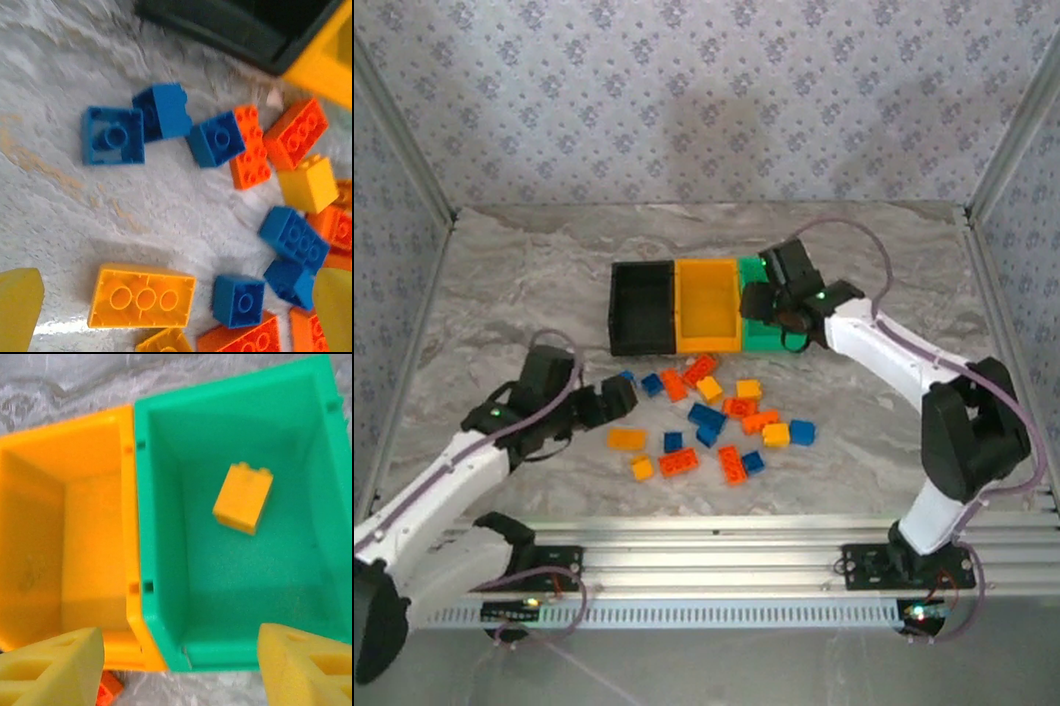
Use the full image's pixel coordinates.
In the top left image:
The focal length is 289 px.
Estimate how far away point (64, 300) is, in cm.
16.6
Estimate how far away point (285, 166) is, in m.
0.237
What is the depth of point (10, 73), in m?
0.154
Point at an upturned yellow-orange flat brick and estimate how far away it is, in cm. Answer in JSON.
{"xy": [142, 297], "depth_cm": 17.4}
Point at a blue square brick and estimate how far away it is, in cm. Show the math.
Pixel: (238, 299)
Opposite edges: (212, 299), (262, 305)
Apparent span = sqrt((262 - 212)^2 + (305 - 299)^2) = 50 px
Real span: about 3.8 cm
Depth = focal length * real span / apparent span = 289 * 3.8 / 50 = 22.0 cm
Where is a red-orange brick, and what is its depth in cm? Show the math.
Pixel: (295, 133)
Opposite edges: (278, 118), (310, 148)
Apparent span = sqrt((310 - 278)^2 + (148 - 118)^2) = 44 px
Real span: about 3.8 cm
Depth = focal length * real span / apparent span = 289 * 3.8 / 44 = 25.0 cm
